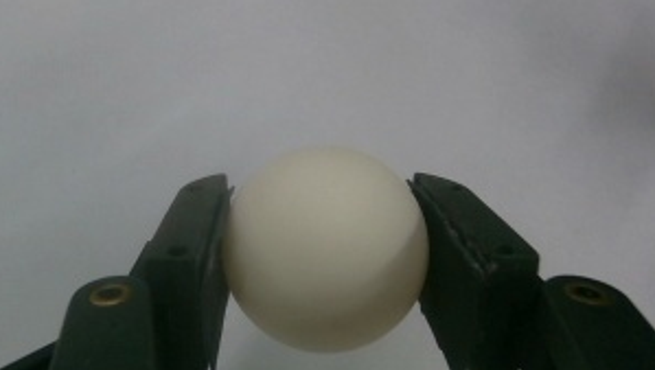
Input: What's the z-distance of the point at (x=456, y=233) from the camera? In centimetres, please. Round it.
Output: 7 centimetres
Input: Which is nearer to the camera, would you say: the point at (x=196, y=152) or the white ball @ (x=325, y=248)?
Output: The white ball @ (x=325, y=248)
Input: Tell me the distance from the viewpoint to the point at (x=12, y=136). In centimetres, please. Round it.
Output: 17 centimetres
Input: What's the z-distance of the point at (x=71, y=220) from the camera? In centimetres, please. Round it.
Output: 16 centimetres
